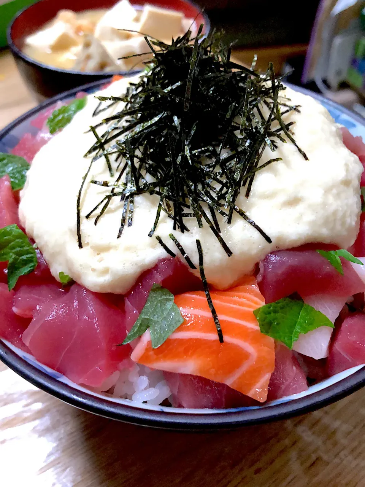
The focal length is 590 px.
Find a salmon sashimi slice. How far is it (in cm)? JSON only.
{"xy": [206, 345], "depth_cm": 23.4}
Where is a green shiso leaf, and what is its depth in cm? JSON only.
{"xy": [289, 320], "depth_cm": 24.1}
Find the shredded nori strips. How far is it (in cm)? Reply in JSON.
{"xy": [191, 137], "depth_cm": 27.0}
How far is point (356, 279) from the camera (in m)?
0.251
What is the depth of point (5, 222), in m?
0.288
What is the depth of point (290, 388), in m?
0.239
